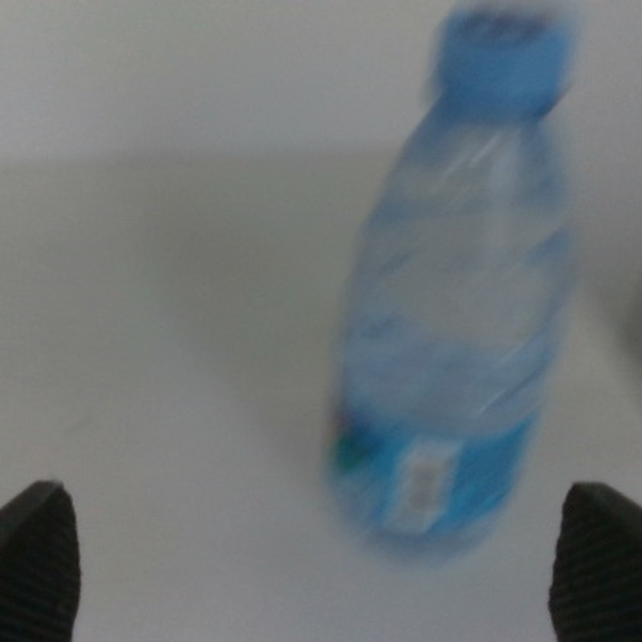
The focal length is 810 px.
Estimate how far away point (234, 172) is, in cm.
49.8
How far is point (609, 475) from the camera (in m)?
0.307
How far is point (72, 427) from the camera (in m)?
0.323
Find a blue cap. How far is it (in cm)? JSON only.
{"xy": [503, 52], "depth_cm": 18.5}
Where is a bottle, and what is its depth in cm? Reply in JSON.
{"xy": [402, 471], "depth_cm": 25.2}
